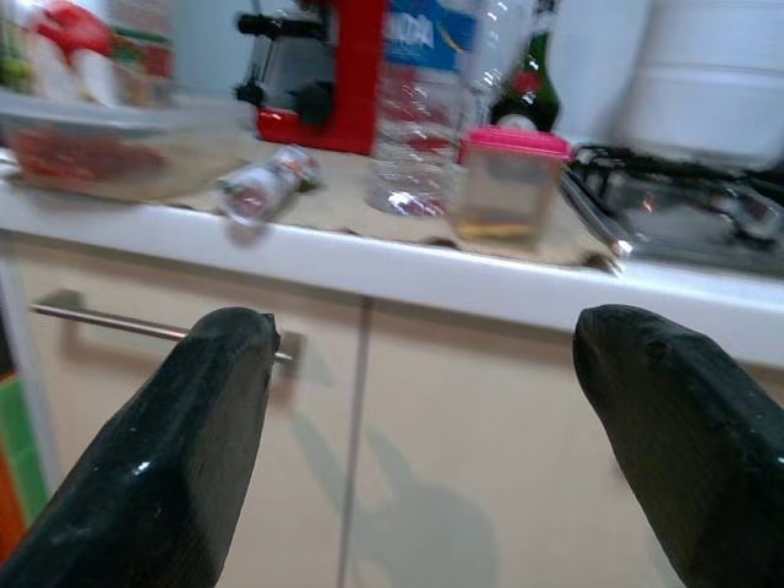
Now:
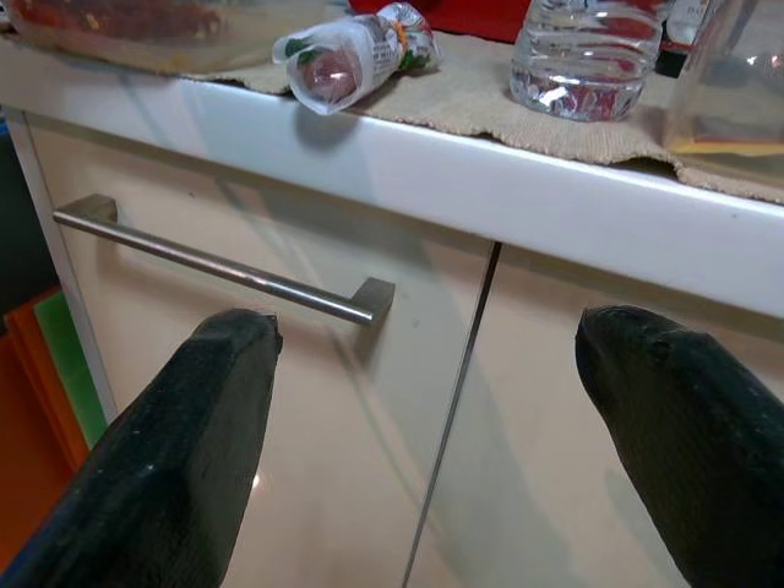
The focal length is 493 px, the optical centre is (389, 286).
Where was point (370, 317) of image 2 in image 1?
[288, 359]
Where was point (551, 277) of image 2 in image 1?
[405, 317]
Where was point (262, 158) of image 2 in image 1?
[204, 254]
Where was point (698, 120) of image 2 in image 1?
[471, 216]
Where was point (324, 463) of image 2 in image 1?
[261, 493]
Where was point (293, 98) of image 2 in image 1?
[225, 215]
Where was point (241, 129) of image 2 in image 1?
[189, 236]
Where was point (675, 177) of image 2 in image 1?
[461, 249]
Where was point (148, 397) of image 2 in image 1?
on the gripper
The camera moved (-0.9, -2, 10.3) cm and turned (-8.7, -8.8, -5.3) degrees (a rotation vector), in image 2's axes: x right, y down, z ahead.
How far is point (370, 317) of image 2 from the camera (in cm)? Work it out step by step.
In image 1: (288, 359)
Lens distortion: small
Without the rotation = (288, 359) rotated by (8.7, 8.8, 5.3) degrees = (363, 277)
Parallax in y = 277 − 317 = -40 px
Pixels from centre = 277 − 286 = -9 px
Depth = (focal length × move down − pixels from centre × move ahead) / parallax = (493 × (-2) − (-9) × 10.3) / (-40) = (-986 − (-92.7)) / (-40) = -893.3 / (-40) = 22.3 cm
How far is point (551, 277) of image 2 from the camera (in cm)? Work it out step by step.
In image 1: (405, 317)
Lens distortion: small
Without the rotation = (405, 317) rotated by (8.7, 8.8, 5.3) degrees = (482, 247)
Parallax in x = 482 − 551 = -69 px
Pixels from centre = 482 − 389 = 93 px
Depth = (focal length × move right − pixels from centre × move ahead) / parallax = (493 × (-0.9) − 93 × 10.3) / (-69) = (-443.7 − 957.9) / (-69) = -1401.6 / (-69) = 20.3 cm
